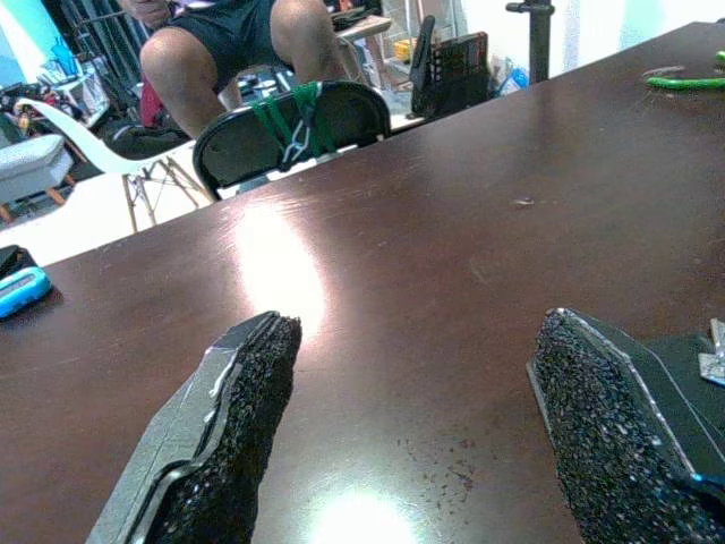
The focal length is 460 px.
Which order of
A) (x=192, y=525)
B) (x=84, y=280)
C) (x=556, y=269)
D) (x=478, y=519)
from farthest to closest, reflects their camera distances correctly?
(x=84, y=280) → (x=556, y=269) → (x=478, y=519) → (x=192, y=525)

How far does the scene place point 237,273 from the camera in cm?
46.2

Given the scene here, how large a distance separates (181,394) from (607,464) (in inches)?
2.87

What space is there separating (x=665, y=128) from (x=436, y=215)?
260 mm

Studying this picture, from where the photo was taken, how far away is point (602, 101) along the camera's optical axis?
1.862ft

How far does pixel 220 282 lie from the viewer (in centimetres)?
45.6

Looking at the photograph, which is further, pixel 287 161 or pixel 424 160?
pixel 287 161

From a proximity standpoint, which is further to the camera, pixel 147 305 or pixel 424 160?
pixel 424 160

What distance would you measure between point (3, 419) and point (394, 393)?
0.318 m

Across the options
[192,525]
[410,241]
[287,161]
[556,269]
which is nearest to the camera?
[192,525]

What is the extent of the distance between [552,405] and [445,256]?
0.993 feet

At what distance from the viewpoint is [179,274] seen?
48.7 centimetres

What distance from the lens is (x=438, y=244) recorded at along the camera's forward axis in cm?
41.7

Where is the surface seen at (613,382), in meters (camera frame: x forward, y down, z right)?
(0.080, 0.019, 0.043)

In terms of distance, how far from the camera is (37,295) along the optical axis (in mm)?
515

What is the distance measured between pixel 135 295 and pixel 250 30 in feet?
3.024

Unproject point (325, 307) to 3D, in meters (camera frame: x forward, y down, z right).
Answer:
(0.383, 0.029, -0.035)

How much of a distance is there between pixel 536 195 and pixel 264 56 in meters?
0.976

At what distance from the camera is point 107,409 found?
349 mm

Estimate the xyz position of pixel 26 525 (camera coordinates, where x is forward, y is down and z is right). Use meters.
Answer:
(0.284, 0.154, -0.209)

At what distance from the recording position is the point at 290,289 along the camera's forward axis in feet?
1.370

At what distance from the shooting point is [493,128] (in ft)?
1.927

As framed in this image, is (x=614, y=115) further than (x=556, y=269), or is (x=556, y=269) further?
(x=614, y=115)
